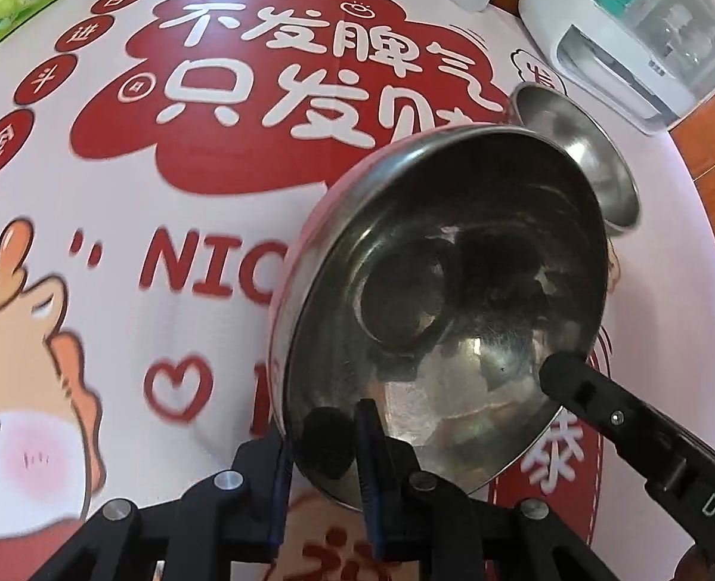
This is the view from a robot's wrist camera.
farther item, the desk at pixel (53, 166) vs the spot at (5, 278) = desk at pixel (53, 166)
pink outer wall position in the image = (282, 325)
